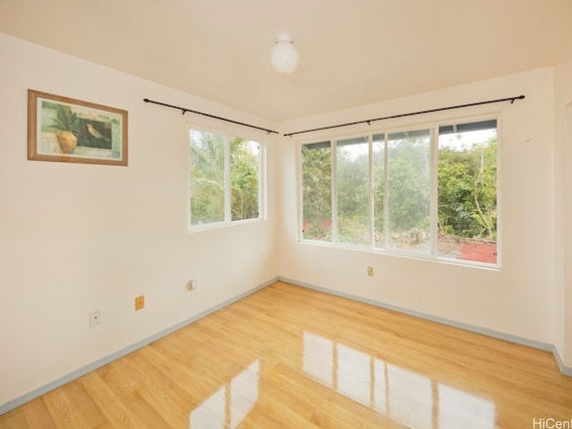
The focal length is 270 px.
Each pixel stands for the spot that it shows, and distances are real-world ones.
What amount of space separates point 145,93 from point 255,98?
3.62 feet

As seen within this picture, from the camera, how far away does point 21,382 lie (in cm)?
186

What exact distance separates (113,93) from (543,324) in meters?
4.18

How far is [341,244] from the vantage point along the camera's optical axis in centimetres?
358

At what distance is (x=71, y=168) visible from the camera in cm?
206

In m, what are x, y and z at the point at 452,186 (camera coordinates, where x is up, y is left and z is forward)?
(0.29, -1.73, 2.70)

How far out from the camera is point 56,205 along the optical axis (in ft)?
6.55

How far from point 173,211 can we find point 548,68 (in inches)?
142

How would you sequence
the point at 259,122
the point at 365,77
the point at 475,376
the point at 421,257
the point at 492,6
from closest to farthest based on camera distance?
the point at 492,6
the point at 475,376
the point at 365,77
the point at 421,257
the point at 259,122

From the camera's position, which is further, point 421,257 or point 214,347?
point 421,257

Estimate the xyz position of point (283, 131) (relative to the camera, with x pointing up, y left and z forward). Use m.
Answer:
(1.25, 0.02, 3.98)

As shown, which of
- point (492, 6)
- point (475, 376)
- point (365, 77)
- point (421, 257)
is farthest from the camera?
point (421, 257)

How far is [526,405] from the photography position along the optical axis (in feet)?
5.49

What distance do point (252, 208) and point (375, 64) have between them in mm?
2303

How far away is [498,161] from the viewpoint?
8.01 ft

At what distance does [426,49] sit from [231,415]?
2.86 meters

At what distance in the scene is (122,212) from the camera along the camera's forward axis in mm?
2341

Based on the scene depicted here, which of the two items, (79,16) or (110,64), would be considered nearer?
(79,16)

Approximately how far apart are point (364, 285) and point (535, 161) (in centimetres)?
208

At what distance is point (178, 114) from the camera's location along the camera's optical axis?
8.98 ft

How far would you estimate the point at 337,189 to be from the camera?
3611 mm

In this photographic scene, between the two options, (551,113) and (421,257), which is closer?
(551,113)

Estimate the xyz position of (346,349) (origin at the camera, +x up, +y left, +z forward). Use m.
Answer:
(-1.21, -0.55, 2.36)
